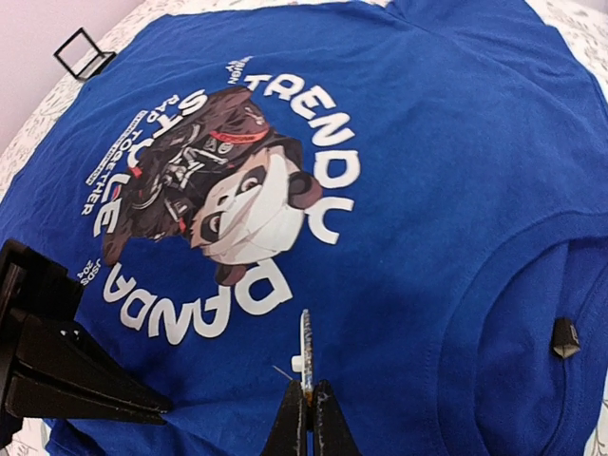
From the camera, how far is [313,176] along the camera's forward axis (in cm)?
19.1

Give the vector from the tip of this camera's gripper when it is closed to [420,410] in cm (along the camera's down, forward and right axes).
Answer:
(2.7, 2.5, 4.8)

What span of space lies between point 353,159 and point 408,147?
0.112 ft

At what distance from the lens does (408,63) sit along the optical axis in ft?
0.71

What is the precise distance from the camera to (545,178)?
146mm

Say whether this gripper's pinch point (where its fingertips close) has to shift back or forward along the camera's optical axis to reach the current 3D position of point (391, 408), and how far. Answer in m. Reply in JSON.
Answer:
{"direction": "forward", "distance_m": 0.029}

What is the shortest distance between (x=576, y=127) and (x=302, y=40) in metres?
0.24

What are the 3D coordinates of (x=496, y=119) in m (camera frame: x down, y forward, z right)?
(-0.068, 0.174, 0.121)

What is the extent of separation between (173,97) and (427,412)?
1.053 ft

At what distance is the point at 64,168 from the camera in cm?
29.7

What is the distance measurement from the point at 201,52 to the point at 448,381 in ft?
1.21

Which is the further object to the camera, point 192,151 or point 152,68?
point 152,68

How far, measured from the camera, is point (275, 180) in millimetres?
198

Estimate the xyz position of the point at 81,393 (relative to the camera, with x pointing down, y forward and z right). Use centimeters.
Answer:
(7.6, 10.9, -10.1)

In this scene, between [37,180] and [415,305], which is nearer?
[415,305]

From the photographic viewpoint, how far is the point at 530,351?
0.370 ft

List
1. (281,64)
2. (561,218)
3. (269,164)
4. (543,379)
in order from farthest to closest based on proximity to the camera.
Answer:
1. (281,64)
2. (269,164)
3. (561,218)
4. (543,379)

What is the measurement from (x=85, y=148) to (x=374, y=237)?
12.87 inches

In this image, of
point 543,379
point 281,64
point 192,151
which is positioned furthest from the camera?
point 281,64

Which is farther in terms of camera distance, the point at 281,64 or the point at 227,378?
the point at 281,64

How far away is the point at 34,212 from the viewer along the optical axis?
0.921 feet

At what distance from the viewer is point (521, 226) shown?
140 mm

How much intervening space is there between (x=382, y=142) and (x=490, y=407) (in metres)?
0.16

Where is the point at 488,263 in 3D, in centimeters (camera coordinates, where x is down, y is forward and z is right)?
(1.8, 13.8, 8.8)

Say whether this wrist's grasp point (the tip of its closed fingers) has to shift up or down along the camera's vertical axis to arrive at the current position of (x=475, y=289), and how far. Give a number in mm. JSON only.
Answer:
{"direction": "up", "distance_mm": 23}

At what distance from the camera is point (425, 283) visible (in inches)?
5.69

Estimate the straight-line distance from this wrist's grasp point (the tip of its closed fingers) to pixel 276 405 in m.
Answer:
0.06
